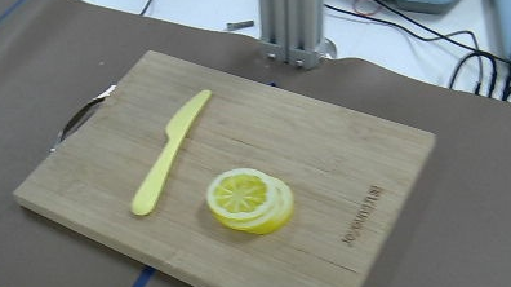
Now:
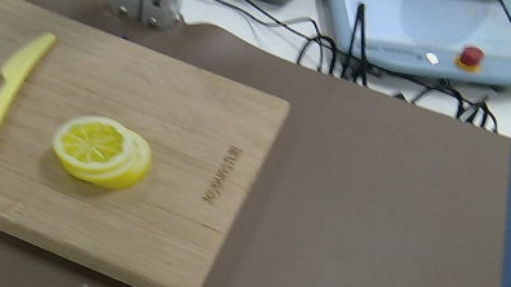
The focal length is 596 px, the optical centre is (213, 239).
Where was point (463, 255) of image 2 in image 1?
out of view
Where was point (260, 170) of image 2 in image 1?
[403, 205]
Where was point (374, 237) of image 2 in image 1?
out of view
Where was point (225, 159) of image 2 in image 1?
[365, 200]
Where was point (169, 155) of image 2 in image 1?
[312, 199]
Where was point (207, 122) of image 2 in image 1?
[349, 162]
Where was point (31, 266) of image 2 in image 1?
out of view
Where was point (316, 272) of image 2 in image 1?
out of view
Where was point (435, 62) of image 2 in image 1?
out of view
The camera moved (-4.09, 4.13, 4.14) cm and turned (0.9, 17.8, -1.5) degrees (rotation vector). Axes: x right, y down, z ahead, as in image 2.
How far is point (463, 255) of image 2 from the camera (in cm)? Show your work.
Match in image 1: out of view, so can't triangulate
Estimated depth ≈ 49.4 cm
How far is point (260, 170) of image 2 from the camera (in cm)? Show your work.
Match in image 1: (403, 205)
Lens distortion: small
Corrected for the turn = (403, 205) rotated by (-0.9, -17.8, 1.5) degrees = (212, 218)
Parallax in x = 212 − 260 = -48 px
Pixels from centre = 212 − 213 = -1 px
Depth = (focal length × move right − pixels from centre × move ahead) ÷ parallax = (596 × (-4.09) − (-1) × 4.14) ÷ (-48) = (-2437.64 − (-4.14)) ÷ (-48) = -2433.5 ÷ (-48) = 50.7 cm
